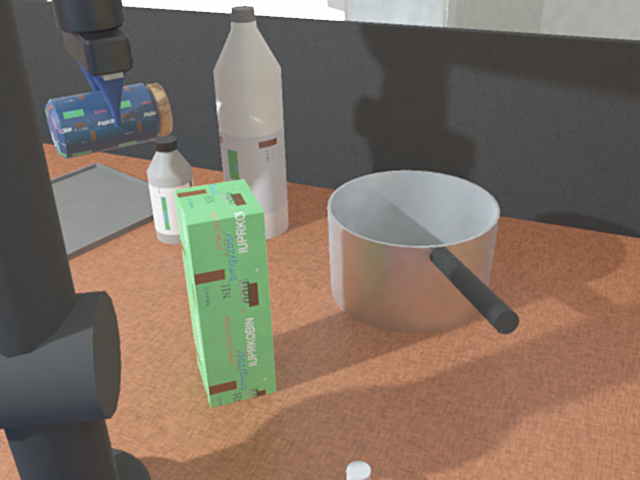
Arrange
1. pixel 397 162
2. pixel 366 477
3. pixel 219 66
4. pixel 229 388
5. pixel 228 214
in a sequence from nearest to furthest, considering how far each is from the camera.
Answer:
1. pixel 366 477
2. pixel 228 214
3. pixel 229 388
4. pixel 219 66
5. pixel 397 162

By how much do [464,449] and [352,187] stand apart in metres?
0.37

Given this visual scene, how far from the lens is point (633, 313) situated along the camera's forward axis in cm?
80.7

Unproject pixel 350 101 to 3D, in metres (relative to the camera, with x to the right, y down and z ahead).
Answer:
(0.052, -0.236, 1.169)

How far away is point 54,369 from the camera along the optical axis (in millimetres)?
437

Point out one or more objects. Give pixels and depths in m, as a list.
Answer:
- jar [96,123]: 0.760 m
- pot [412,273]: 0.740 m

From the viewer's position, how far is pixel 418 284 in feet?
2.45

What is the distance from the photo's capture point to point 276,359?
0.75 m

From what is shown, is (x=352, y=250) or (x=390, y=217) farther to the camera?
(x=390, y=217)

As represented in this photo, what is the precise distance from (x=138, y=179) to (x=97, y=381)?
0.74m

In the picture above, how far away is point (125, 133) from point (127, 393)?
11.39 inches

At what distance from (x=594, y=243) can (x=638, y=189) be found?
168mm

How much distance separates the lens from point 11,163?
1.275 ft

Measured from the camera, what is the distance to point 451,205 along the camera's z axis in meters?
0.89

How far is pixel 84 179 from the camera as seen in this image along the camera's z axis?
1167 millimetres

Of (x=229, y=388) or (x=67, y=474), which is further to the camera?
(x=229, y=388)

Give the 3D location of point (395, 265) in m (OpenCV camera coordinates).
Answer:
(0.081, 0.027, 0.739)

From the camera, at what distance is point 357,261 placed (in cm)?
76.4
